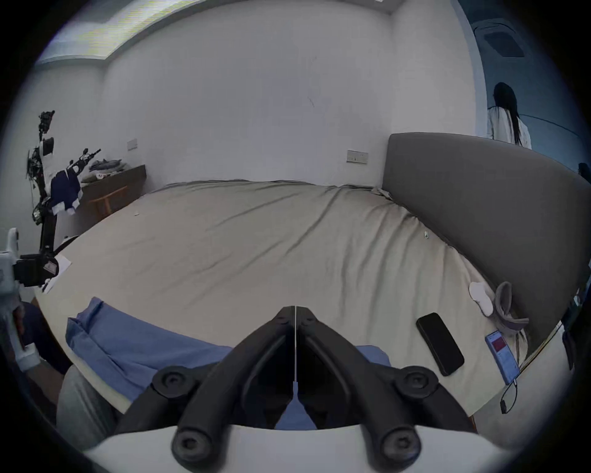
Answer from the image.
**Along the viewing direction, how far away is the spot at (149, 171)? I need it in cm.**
Roughly 127.8 centimeters.

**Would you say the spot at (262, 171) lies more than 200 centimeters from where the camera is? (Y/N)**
N.

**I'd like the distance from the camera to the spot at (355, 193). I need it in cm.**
Roughly 116.8 centimeters from the viewpoint.

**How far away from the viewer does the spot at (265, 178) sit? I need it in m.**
The spot at (265, 178) sits about 1.359 meters away.

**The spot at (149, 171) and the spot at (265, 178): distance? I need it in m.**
Roughly 1.232 meters.

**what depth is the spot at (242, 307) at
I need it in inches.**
12.9 inches, roughly.

